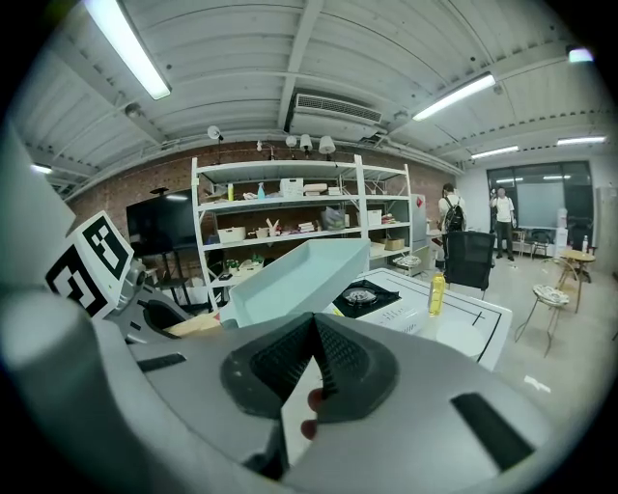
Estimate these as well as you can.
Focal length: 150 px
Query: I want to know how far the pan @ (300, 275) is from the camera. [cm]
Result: Roughly 28 cm
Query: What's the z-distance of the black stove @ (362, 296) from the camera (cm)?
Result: Roughly 51 cm
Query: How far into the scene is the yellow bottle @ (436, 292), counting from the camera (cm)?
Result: Roughly 42 cm
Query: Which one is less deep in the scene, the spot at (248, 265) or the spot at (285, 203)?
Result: The spot at (248, 265)
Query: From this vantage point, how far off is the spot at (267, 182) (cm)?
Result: Roughly 212 cm
